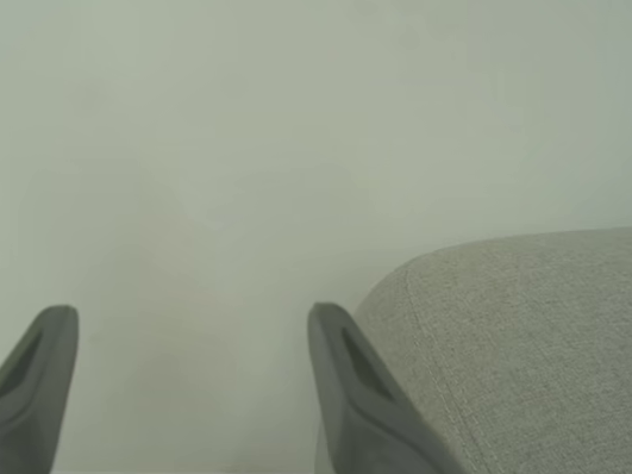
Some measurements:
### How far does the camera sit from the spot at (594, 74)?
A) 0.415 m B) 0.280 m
A) 0.415 m

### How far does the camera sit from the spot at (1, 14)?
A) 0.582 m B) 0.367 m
B) 0.367 m

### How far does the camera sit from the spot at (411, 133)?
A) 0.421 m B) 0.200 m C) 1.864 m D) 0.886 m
A) 0.421 m

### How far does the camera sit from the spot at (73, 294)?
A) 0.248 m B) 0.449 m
B) 0.449 m

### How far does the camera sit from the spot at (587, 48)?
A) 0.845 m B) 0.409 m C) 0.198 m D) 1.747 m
B) 0.409 m

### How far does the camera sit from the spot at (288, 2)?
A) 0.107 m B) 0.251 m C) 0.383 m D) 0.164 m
C) 0.383 m

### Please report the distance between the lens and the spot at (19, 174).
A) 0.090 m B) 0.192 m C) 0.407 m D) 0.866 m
C) 0.407 m

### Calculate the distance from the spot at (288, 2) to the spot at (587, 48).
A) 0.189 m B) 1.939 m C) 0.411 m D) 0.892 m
A) 0.189 m

